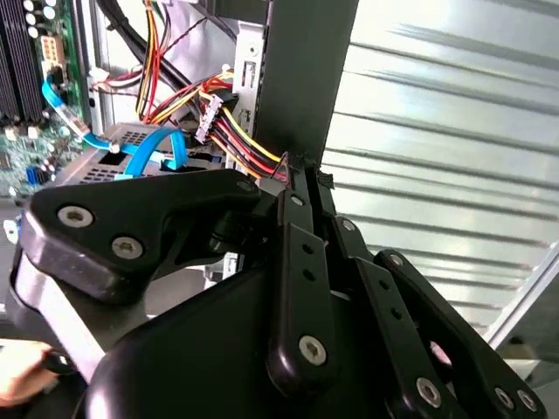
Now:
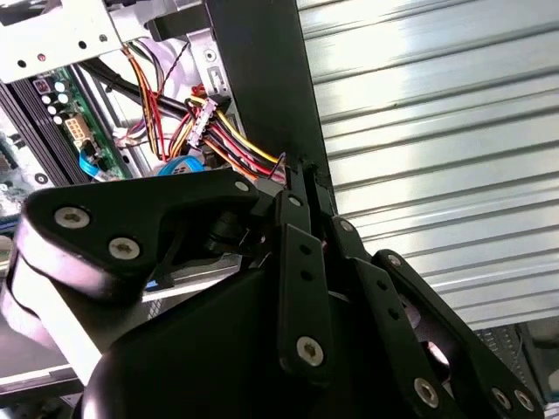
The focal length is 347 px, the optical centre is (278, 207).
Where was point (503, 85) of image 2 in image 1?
[453, 172]
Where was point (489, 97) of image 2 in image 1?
[440, 178]
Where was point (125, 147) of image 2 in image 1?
[96, 91]
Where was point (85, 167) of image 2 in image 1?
[48, 94]
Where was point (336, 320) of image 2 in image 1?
on the gripper
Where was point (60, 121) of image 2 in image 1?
[36, 35]
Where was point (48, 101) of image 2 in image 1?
[30, 8]
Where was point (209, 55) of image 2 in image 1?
[251, 49]
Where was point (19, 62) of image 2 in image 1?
out of view
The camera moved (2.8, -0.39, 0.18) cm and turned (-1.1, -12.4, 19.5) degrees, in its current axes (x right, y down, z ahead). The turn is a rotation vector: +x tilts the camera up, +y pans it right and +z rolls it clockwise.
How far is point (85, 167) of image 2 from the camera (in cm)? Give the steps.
Same point in image 1: (48, 94)
Lens distortion: small
Without the rotation = (48, 94) rotated by (1.1, 12.4, -19.5) degrees = (120, 163)
Shift in x = 120 - 85 = 35 px
Pixels from centre = 120 - 278 = -158 px
Depth = (focal length · move right - pixels from centre · move ahead) / shift = (347 · 2.8 - (-158) · 0.18) / 35 = (971.6 - (-28.44)) / 35 = 1000.04 / 35 = 28.6 cm
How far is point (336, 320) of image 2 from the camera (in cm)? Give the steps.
Same point in image 1: it moves with the camera, so can't triangulate
Depth ≈ 8.5 cm
